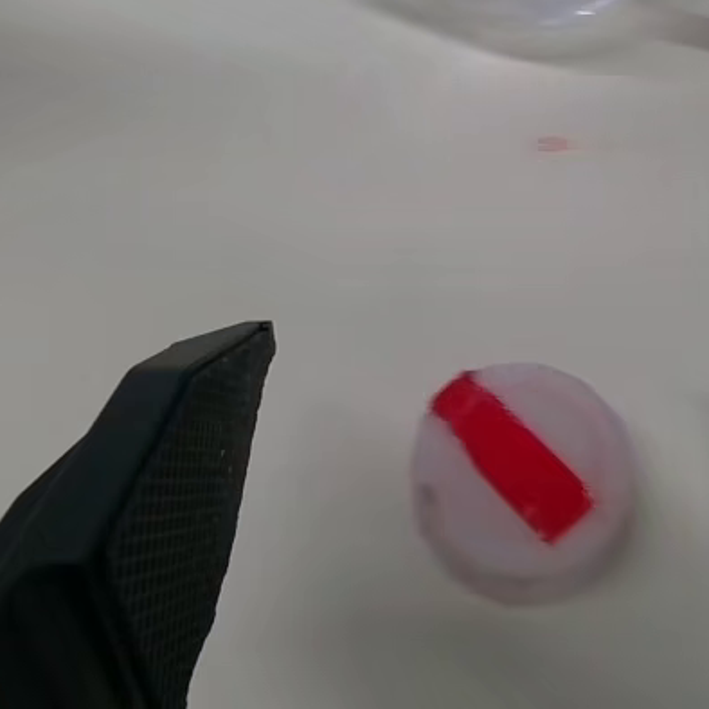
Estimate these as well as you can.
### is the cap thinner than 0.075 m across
Yes

